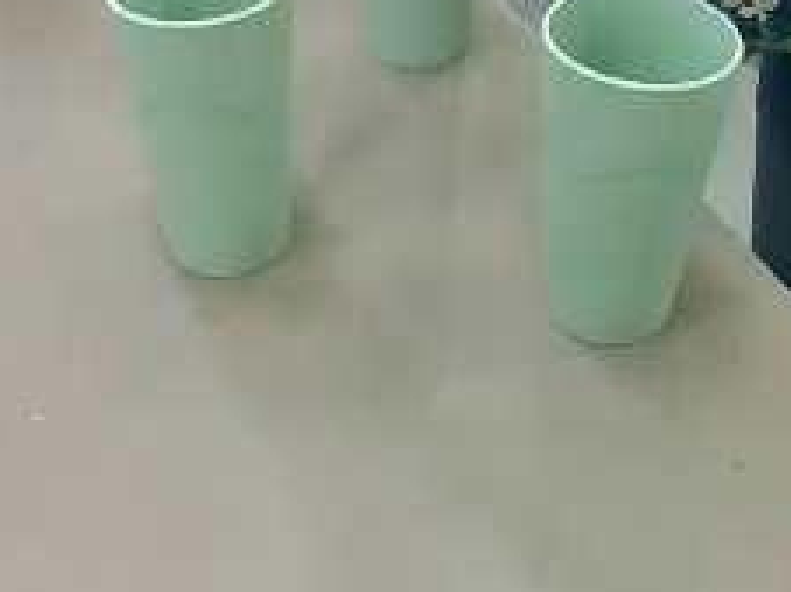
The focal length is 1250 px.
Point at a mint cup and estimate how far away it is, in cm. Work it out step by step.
Pixel: (222, 127)
Edge pixels: (134, 105), (292, 105)
Size in pixels = 292 - 134 = 158 px
True size ~ 7.6 cm
Depth = focal length * true size / size in pixels = 1250 * 7.6 / 158 = 60.1 cm
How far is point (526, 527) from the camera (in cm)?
54.6
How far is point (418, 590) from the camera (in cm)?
52.4
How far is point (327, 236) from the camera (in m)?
0.677
